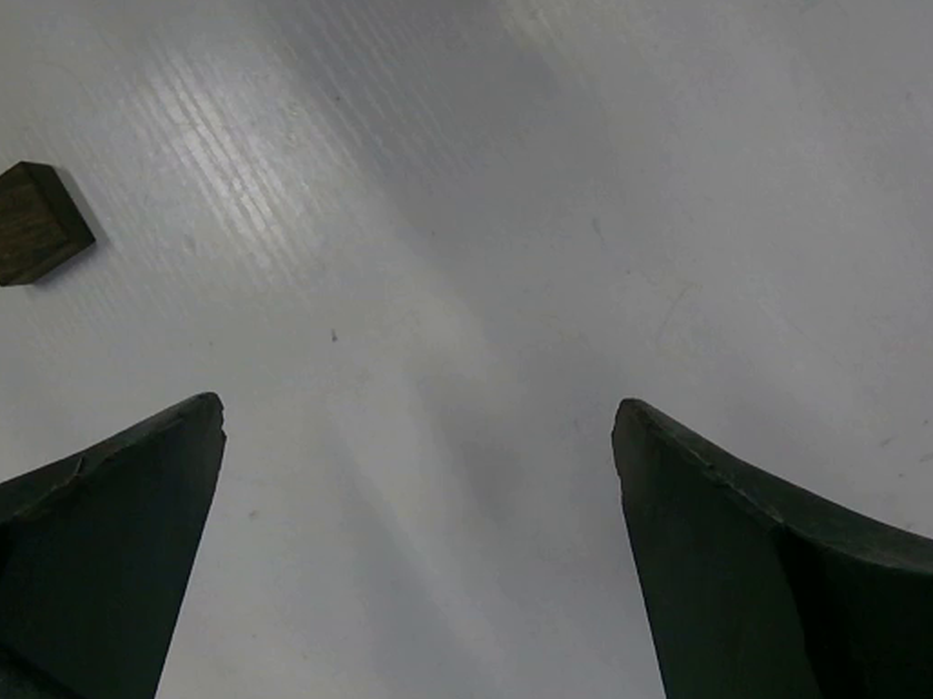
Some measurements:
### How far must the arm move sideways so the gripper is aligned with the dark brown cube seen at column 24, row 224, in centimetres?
Left 13 cm.

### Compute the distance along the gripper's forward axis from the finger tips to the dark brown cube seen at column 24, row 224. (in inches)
Around 3 in.

